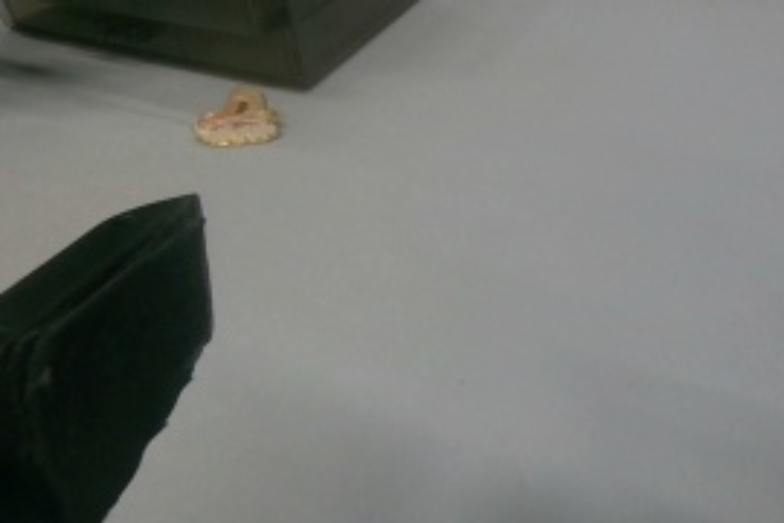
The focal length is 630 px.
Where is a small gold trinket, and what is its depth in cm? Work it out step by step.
Location: (245, 123)
Opposite edges: (215, 145), (265, 105)
Span in pixels = √((265 - 215)² + (145 - 105)²) = 64 px
Real span ≈ 2.8 cm
Distance from the camera = focal length × real span / span in pixels = 630 × 2.8 / 64 = 27.6 cm
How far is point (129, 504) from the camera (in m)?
0.158
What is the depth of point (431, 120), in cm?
28.9
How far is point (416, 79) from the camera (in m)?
0.318
